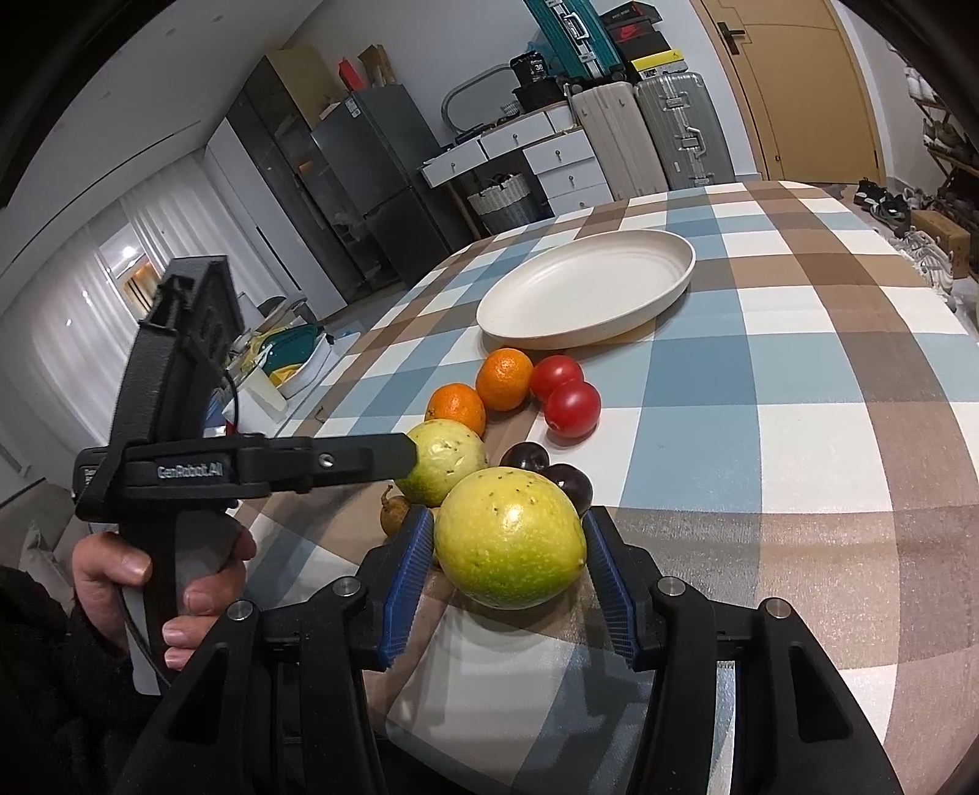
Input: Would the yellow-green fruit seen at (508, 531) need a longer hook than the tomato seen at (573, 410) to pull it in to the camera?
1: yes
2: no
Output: 2
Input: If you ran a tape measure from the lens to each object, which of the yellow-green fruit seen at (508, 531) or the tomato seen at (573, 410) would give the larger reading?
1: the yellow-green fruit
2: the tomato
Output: 2
